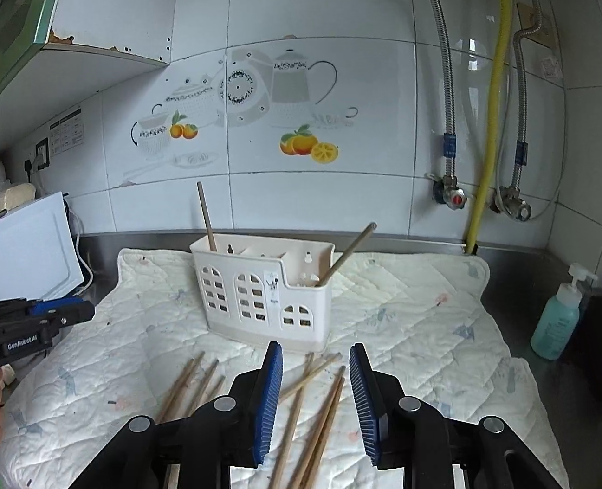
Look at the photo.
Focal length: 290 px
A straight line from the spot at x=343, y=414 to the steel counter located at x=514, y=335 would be 35 centimeters long.
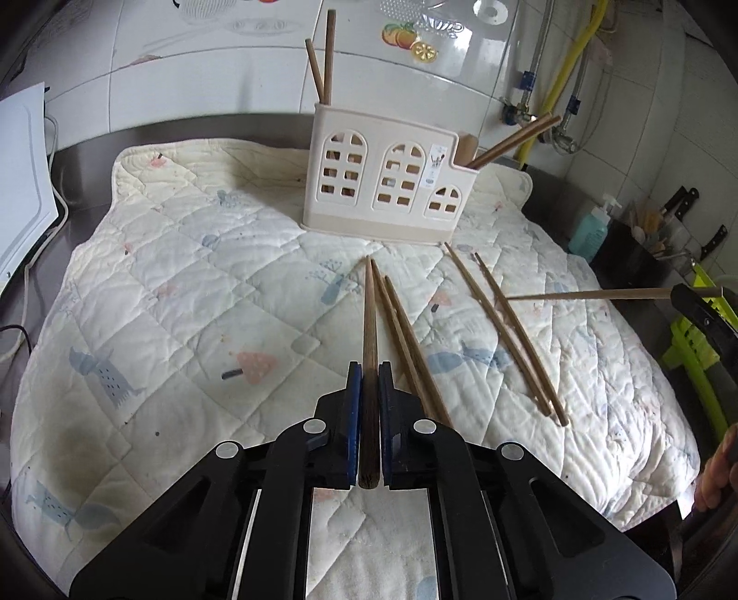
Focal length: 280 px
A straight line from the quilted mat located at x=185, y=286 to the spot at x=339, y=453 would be 21 centimeters long.
